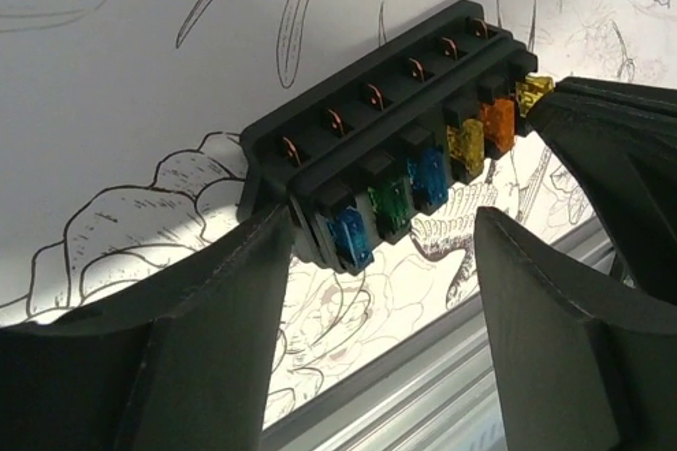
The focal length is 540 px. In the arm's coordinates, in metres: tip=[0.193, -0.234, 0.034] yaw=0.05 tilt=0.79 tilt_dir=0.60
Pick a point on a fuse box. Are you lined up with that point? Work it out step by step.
Fuse box: at (375, 114)
Spot straight below the gripper: (365, 215)
Gap right in the image ~ 0.012 m
Gap up in the image ~ 0.023 m
Image right, in the arm's axes = (cos(yaw), sin(yaw)) = (cos(0.05), sin(0.05)) = (0.999, 0.050)
Image up, in the arm's axes = (-sin(yaw), cos(yaw)) = (-0.050, 0.999)
Move = gap right * image right + gap up * image up = 0.012 * (0.999, 0.050) + 0.023 * (-0.050, 0.999) = (0.011, 0.024) m
Goal = tip + move = (0.193, -0.234) + (0.011, 0.024) = (0.204, -0.210) m
Length of the move = sqrt(0.011**2 + 0.024**2) = 0.026 m
Lined up (within 0.02 m)? 0.026 >= 0.02, so no
